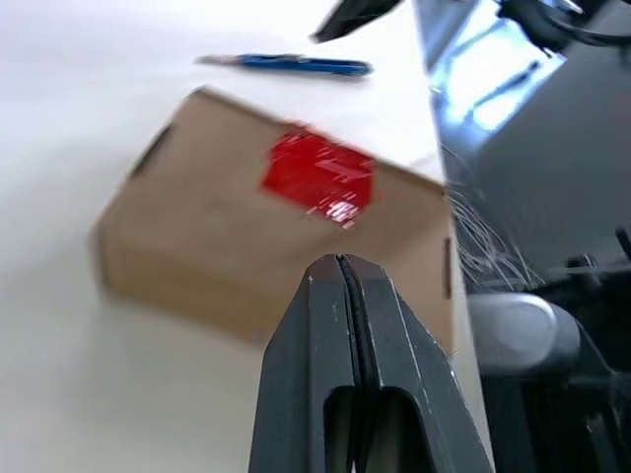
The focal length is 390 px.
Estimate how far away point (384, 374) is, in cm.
5.7
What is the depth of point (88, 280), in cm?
16.7
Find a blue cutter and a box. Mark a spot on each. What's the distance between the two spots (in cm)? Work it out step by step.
Blue cutter: at (297, 65), depth ≈ 29.3 cm
Box: at (246, 226), depth ≈ 15.5 cm
Offset across the image ≈ 12.7 cm
Depth offset = 29.3 - 15.5 = 13.8 cm
Straight-line distance = sqrt(offset across the image^2 + depth offset^2) = sqrt(12.7^2 + 13.8^2) = 18.8 cm
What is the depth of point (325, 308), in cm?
6.8
